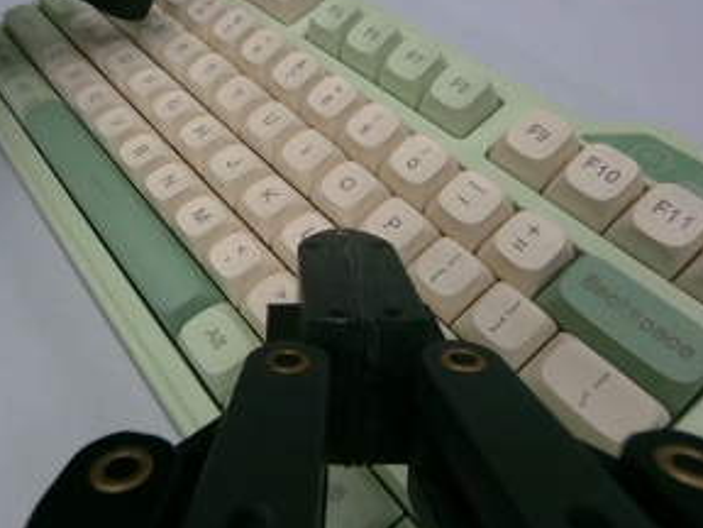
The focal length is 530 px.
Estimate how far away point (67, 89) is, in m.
0.204
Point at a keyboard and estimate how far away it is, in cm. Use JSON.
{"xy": [235, 123], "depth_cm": 18.1}
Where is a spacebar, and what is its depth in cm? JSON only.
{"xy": [172, 282], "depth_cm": 15.0}
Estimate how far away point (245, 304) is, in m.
0.142
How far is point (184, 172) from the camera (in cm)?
17.0
